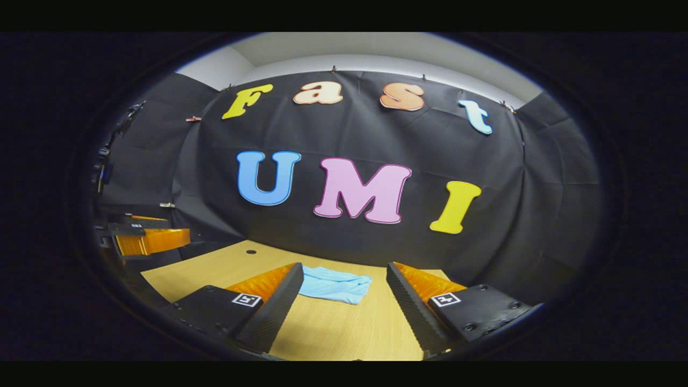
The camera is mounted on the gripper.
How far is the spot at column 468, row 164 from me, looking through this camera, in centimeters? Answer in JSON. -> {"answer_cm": 55.4}
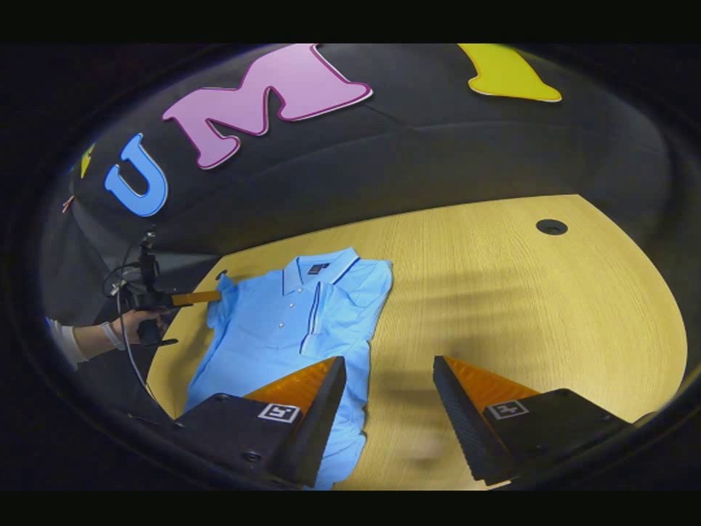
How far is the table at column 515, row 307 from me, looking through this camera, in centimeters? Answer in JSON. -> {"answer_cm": 21.4}
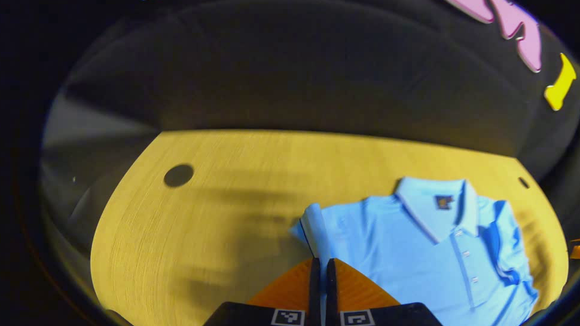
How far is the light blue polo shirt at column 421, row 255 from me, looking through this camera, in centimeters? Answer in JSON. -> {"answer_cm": 15.6}
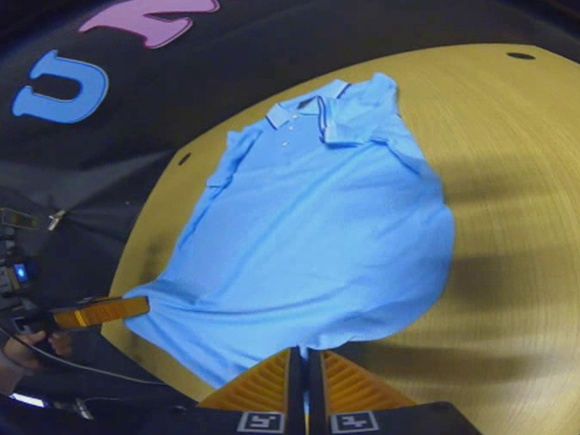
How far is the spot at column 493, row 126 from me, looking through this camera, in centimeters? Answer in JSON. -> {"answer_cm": 19.3}
